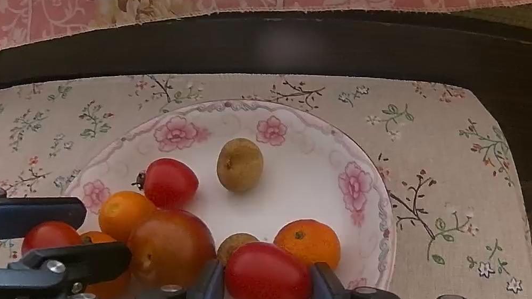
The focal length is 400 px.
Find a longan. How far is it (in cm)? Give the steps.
Position in the image: (239, 164)
Endpoints: (233, 193), (246, 138)
Size in pixels = √((246 − 233)² + (193 − 138)²) = 57 px
True size ≈ 3.2 cm
Depth = focal length × true size ÷ size in pixels = 400 × 3.2 ÷ 57 = 22.5 cm
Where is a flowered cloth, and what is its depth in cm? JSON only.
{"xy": [445, 181], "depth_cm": 21.9}
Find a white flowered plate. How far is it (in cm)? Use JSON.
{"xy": [313, 150], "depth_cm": 22.0}
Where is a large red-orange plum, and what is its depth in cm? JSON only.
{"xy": [169, 247], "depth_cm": 17.0}
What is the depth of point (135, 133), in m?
0.240
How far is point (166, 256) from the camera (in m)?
0.169
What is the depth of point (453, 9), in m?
0.230
